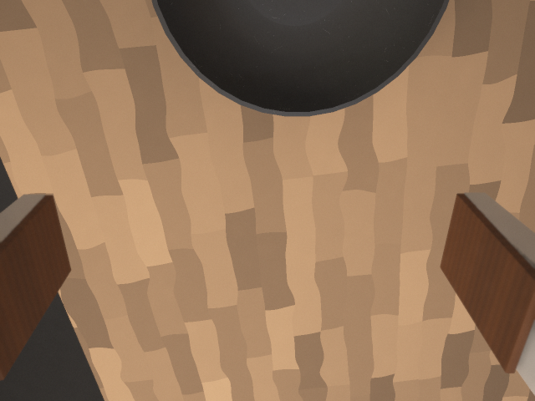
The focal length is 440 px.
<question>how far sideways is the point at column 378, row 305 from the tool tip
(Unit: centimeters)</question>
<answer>11.4 cm to the right</answer>
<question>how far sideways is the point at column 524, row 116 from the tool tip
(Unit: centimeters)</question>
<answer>20.5 cm to the right</answer>
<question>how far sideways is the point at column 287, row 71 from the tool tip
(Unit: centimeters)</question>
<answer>2.1 cm to the right</answer>
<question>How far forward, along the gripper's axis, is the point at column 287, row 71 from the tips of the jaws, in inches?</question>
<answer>8.2 in</answer>
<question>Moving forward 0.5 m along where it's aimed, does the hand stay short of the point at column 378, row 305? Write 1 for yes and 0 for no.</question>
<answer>0</answer>
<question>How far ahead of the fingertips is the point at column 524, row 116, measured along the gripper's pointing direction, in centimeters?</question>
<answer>23.1 cm</answer>
